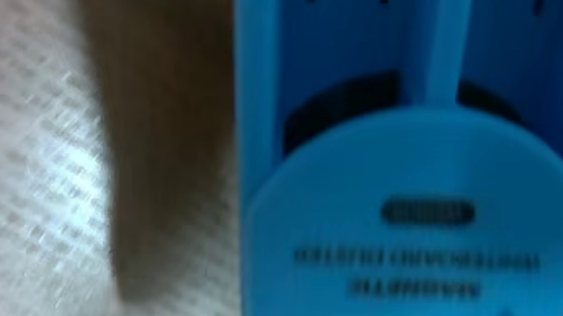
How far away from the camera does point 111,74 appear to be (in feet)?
0.31

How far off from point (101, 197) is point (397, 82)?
6.0cm

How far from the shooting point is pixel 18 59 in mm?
93

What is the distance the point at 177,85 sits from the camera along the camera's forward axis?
0.306 feet

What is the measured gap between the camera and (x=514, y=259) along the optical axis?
7.2 cm

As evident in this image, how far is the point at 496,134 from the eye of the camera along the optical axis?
6.5 cm

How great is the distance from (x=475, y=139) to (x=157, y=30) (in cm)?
5.4

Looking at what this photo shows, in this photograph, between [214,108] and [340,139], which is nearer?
[340,139]

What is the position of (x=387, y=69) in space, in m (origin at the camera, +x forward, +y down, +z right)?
(0.081, -0.013, 0.016)

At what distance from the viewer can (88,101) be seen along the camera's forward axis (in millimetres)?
95

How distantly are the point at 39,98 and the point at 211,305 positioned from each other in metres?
0.05

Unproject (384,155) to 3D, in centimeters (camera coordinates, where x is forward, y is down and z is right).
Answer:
(6.7, 0.0, 1.3)

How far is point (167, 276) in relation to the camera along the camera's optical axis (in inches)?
4.31

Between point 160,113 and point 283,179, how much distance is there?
0.115 feet

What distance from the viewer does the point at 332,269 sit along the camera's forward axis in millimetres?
74

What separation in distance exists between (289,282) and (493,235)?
29mm

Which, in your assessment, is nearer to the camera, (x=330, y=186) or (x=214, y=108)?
(x=330, y=186)

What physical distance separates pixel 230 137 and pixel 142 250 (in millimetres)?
31

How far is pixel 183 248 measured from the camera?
10.7cm

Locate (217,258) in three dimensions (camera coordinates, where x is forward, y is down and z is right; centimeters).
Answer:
(10.7, 2.0, -1.3)

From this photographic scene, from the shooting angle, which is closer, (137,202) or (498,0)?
(498,0)
